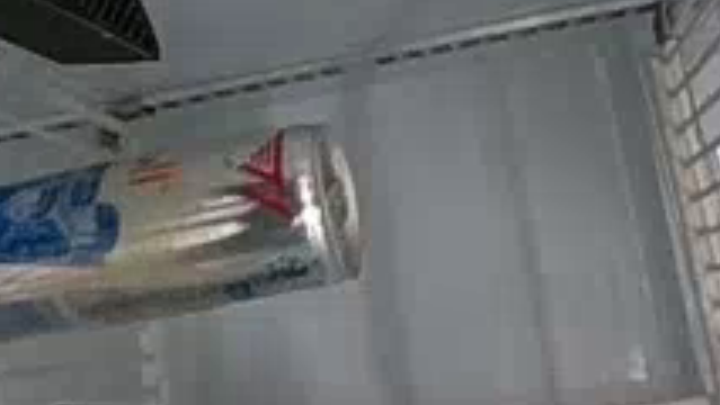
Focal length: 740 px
Tell me which of the point at [150, 92] and the silver cylindrical metal can seen at [140, 234] is more distant from the lens. The farther one is the point at [150, 92].
How far into the scene is the point at [86, 116], counting from the camera, in millimeters? Roughly 363 millimeters from the viewpoint.
Depth to the point at [383, 133], please. Answer in millimeters. Maybe 391 millimeters.
Camera-to-point at [55, 207] range, in millimeters? I'd estimate 231 millimeters.
Estimate, in the real 3D scene, the distance from the point at [55, 207] to the silver cylindrical metal can seen at [140, 234]. Answer in millimeters. 30 millimeters
